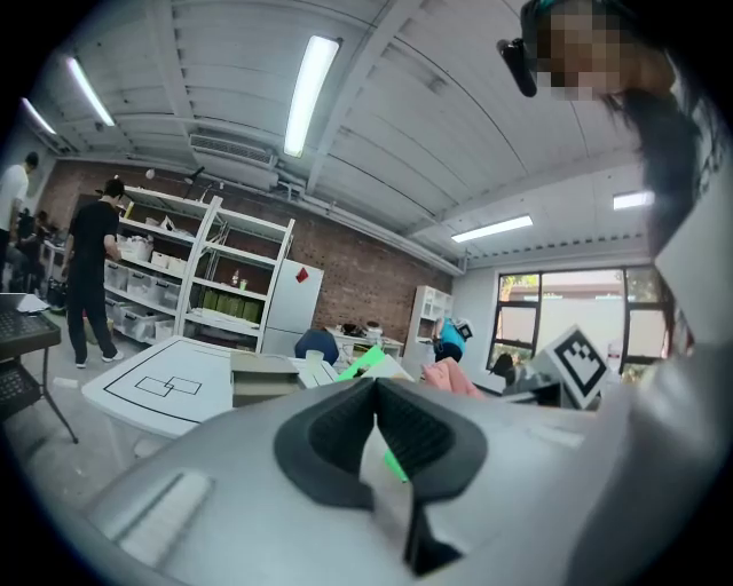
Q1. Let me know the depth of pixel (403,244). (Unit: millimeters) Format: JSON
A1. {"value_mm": 3134}

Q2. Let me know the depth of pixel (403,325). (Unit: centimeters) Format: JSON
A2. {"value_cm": 350.6}

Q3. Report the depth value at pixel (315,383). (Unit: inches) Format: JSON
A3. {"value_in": 25.2}

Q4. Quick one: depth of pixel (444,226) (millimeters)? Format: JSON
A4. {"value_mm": 2827}

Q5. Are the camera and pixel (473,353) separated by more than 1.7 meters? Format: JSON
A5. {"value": true}

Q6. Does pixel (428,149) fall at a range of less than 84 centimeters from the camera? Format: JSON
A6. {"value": false}

